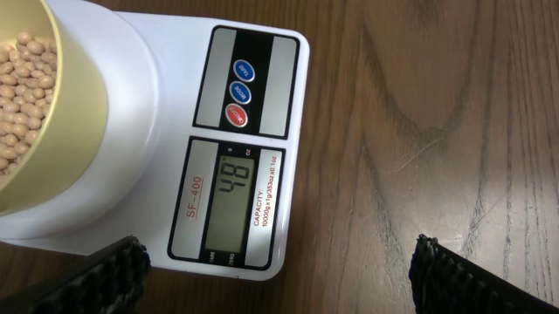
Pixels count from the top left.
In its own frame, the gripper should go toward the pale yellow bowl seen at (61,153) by 9.0 cm to the left and 2.2 cm up.
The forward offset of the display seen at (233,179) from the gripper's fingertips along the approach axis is 6.8 cm.
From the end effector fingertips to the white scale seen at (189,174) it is 8.5 cm.
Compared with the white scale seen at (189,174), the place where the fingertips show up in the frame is lower.
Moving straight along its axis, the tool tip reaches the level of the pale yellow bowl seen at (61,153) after 3.4 cm.
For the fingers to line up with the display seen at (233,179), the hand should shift 2.6 cm to the left.
